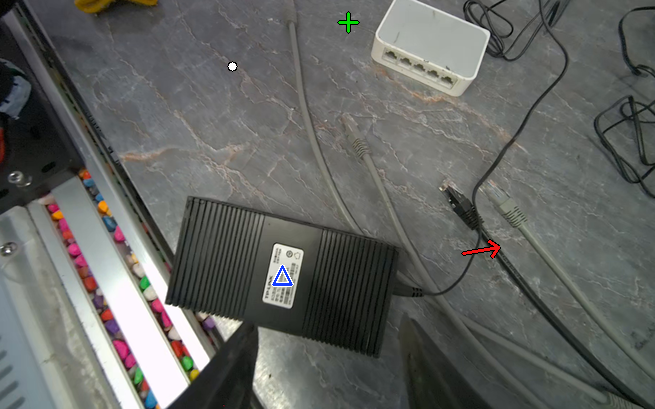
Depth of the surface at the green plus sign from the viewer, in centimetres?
Estimated at 26.2 cm.
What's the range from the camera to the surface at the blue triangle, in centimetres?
Around 16.5 cm.
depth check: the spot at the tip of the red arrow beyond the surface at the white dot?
Nope.
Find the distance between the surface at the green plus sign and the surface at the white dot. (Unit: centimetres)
approx 13.6 cm
